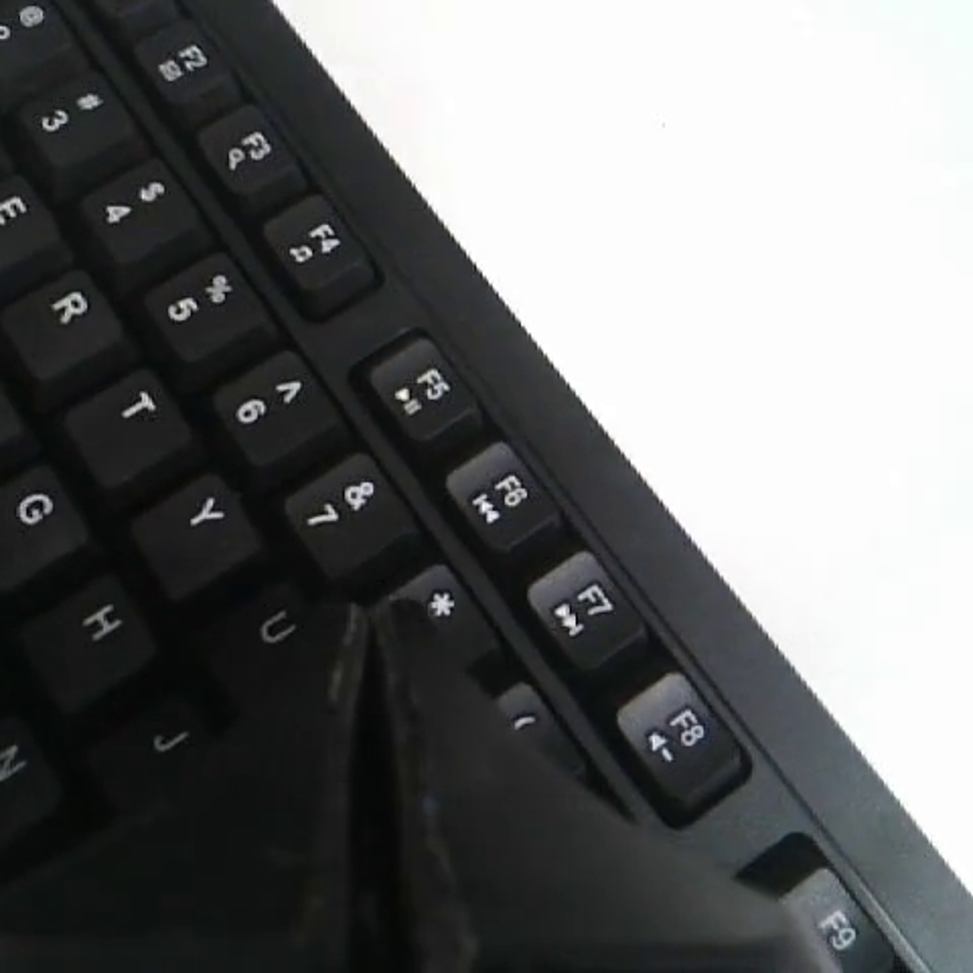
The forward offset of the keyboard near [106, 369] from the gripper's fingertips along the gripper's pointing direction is 3.9 cm.
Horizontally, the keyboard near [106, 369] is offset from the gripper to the left.
